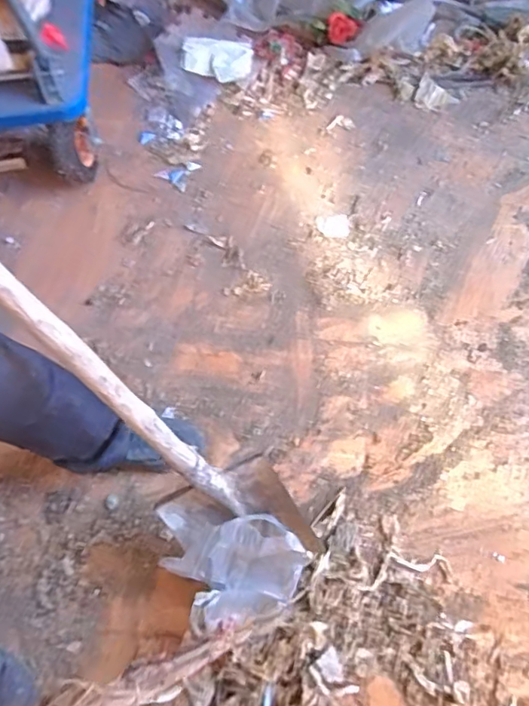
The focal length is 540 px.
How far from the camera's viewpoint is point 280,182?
1.391 m

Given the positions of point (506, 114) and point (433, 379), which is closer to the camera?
point (433, 379)

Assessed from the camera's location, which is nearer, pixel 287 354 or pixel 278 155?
pixel 287 354

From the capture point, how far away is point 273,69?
1.511 meters

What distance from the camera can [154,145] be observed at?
145.6 centimetres

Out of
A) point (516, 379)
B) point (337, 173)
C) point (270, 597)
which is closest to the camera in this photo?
point (270, 597)

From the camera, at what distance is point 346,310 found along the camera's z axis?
4.036ft

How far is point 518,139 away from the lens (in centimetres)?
140.6

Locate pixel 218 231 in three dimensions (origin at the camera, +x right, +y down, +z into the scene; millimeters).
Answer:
(-111, -306, 1337)

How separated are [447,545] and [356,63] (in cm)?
128.2

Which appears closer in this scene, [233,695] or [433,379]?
[233,695]

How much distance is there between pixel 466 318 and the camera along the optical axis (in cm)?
120.5

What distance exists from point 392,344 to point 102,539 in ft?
2.332

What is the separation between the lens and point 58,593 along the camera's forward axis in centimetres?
104.6

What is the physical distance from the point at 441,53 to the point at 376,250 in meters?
0.697

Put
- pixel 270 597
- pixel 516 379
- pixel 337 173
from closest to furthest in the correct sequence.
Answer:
1. pixel 270 597
2. pixel 516 379
3. pixel 337 173

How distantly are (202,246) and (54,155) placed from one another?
0.387 metres

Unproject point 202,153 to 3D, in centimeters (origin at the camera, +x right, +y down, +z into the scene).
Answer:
(-16.3, -53.7, 143.1)

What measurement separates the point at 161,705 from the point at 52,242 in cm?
101.2

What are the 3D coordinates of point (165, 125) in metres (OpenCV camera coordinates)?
(-0.266, -0.623, 1.462)

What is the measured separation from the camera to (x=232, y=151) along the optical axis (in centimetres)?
142.3

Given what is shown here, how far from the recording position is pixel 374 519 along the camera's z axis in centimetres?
105.0

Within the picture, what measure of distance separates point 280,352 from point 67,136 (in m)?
0.698
